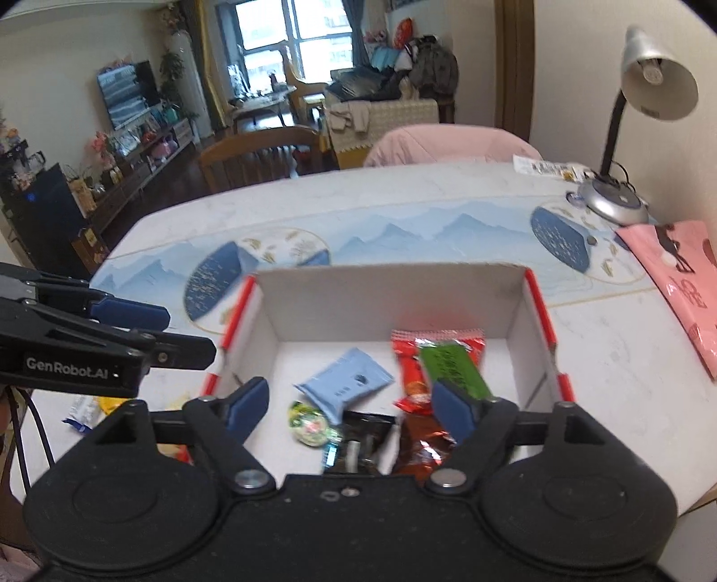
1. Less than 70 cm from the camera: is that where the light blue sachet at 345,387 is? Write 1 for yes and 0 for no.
1
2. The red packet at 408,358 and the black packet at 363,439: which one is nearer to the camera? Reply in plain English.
Comparing the red packet at 408,358 with the black packet at 363,439, the nearer to the camera is the black packet.
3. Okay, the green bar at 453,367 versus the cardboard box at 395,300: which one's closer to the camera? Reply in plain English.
Between the green bar at 453,367 and the cardboard box at 395,300, the one that comes first in depth is the green bar.
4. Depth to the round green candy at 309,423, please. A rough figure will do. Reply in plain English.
Measured from the camera, the round green candy at 309,423 is 30 cm away.
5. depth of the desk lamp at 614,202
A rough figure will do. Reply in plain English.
Along the camera's viewing axis, the desk lamp at 614,202 is 50 cm out.
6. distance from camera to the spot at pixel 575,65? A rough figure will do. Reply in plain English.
The depth at the spot at pixel 575,65 is 64 cm.
